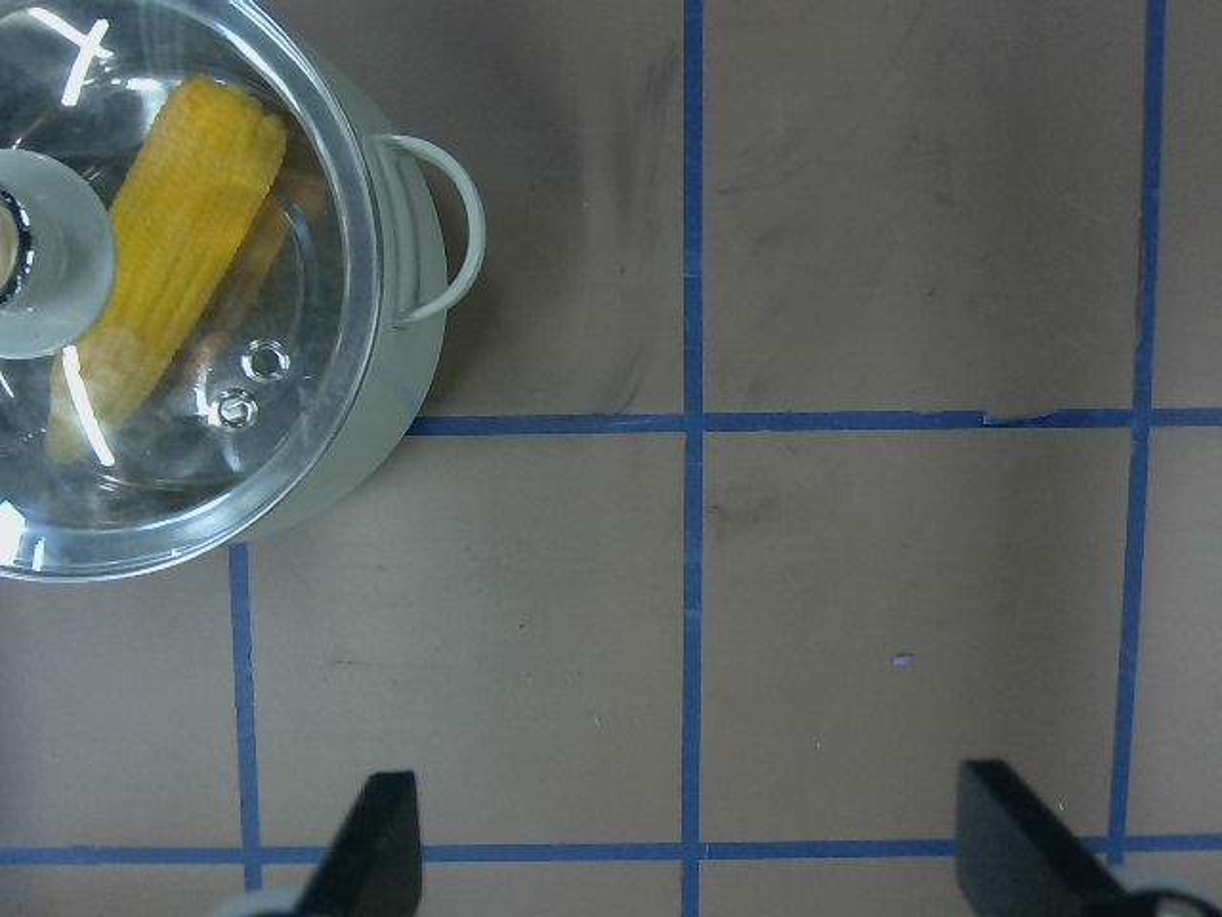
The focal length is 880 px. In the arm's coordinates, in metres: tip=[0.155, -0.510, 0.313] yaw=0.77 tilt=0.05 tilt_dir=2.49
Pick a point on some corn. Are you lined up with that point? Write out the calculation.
Corn: pixel (193, 191)
Where the gripper would land: (644, 541)
Offset right in the image ≈ -0.186 m
Offset up in the image ≈ 0.161 m
Image right, in the arm's axes = (cos(yaw), sin(yaw)) = (cos(0.77), sin(0.77)) = (0.718, 0.696)
Image up, in the arm's axes = (-sin(yaw), cos(yaw)) = (-0.696, 0.718)
Move = offset right × image right + offset up × image up = -0.186 × (0.718, 0.696) + 0.161 × (-0.696, 0.718) = (-0.246, -0.014) m
Target = tip + move = (0.155, -0.510) + (-0.246, -0.014) = (-0.091, -0.524) m
Length of the move = √((-0.246)² + (-0.014)²) = 0.246 m
Lined up (within 0.02 m)? 0.246 ≥ 0.02, so no
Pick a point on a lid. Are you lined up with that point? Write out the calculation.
Lid: pixel (193, 268)
Where the gripper would land: (644, 541)
Offset right in the image ≈ -0.193 m
Offset up in the image ≈ 0.131 m
Image right, in the arm's axes = (cos(yaw), sin(yaw)) = (cos(0.77), sin(0.77)) = (0.718, 0.696)
Image up, in the arm's axes = (-sin(yaw), cos(yaw)) = (-0.696, 0.718)
Move = offset right × image right + offset up × image up = -0.193 × (0.718, 0.696) + 0.131 × (-0.696, 0.718) = (-0.230, -0.040) m
Target = tip + move = (0.155, -0.510) + (-0.230, -0.040) = (-0.075, -0.550) m
Length of the move = √((-0.230)² + (-0.040)²) = 0.233 m
Lined up (within 0.02 m)? 0.233 ≥ 0.02, so no
